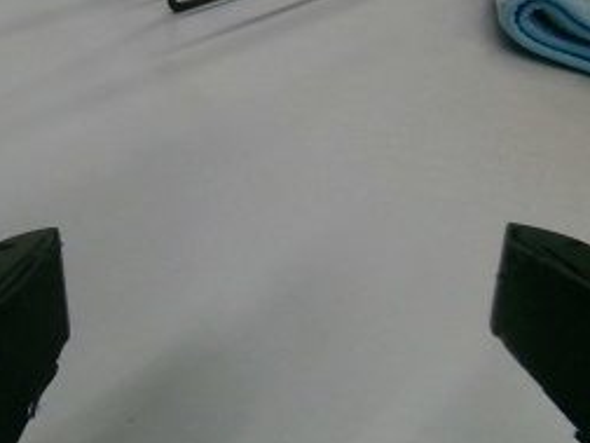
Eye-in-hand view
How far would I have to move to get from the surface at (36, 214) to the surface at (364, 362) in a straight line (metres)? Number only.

0.113

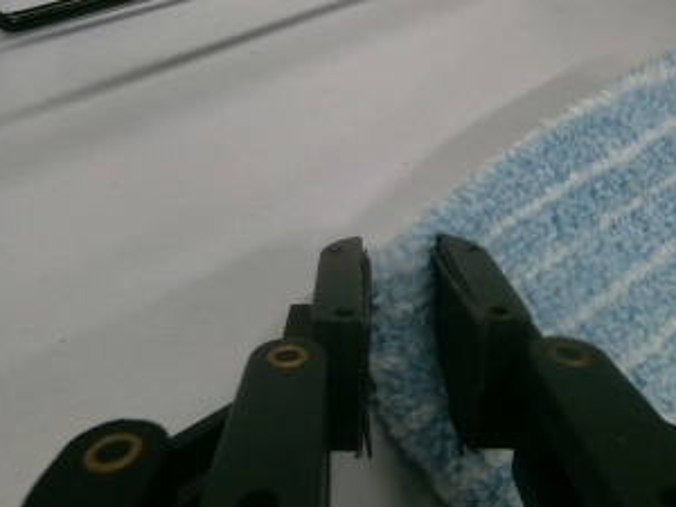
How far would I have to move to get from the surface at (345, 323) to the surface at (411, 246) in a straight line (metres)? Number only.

0.033

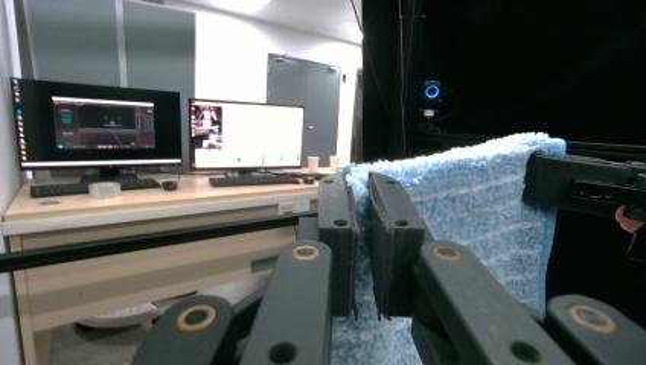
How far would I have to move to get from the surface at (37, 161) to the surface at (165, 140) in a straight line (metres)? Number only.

0.489

